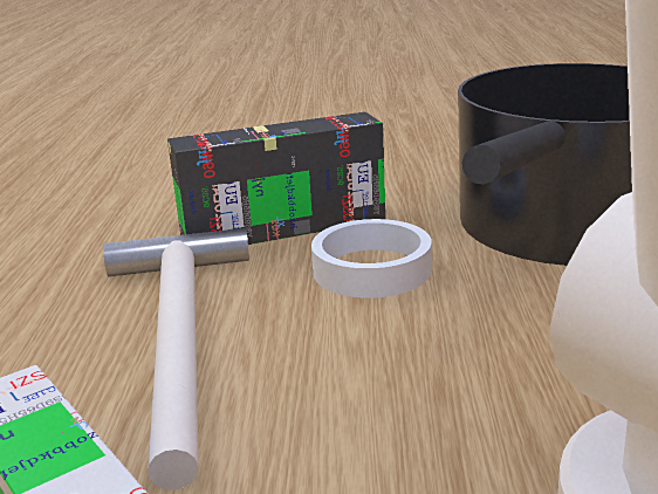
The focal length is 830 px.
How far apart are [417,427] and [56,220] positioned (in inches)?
17.88

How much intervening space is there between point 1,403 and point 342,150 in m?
0.355

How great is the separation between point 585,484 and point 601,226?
11.5 cm

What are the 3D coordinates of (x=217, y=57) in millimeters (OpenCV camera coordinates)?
(-193, -327, 1442)

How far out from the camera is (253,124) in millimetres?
1043

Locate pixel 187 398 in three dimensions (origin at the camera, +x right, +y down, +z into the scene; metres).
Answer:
(-0.077, 0.083, 0.462)

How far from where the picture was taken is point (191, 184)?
0.667 meters

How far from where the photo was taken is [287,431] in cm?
46.6

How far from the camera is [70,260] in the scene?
695 millimetres

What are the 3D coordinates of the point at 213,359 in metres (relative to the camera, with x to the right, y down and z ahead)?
(-0.074, 0.073, 0.539)

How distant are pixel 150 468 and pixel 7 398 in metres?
0.088

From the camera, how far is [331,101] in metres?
1.132

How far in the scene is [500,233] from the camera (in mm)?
657

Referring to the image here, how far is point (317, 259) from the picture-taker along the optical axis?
0.619 m

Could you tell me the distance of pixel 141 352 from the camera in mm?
553

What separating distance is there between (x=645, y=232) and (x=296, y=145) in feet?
1.374

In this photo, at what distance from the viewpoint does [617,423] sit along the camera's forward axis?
0.398 m
